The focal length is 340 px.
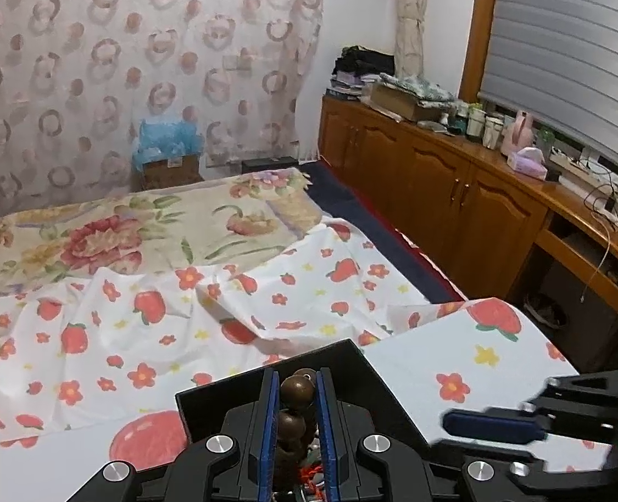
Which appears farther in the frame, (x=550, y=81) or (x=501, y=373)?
(x=550, y=81)

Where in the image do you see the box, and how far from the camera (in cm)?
(216, 405), 19.6 cm

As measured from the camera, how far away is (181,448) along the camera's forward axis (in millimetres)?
199

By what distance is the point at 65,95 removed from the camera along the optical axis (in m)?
1.271

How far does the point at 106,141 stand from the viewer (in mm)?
1541

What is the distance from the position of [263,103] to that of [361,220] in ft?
3.864

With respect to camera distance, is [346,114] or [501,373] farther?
[346,114]

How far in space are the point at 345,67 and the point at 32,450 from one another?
2203 millimetres

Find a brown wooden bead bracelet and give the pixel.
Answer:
(296, 405)

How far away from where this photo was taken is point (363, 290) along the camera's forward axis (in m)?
0.728

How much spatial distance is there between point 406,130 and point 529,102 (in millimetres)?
700

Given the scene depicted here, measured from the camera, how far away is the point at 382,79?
1.560 metres

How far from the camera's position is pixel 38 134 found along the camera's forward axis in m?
1.281

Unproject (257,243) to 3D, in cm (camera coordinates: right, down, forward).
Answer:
(-14.4, -2.2, 94.0)

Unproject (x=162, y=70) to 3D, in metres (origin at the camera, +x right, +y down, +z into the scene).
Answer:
(-0.762, -0.999, 1.513)

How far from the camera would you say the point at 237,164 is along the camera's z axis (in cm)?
199.6

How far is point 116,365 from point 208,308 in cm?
21.9

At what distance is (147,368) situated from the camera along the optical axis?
535mm
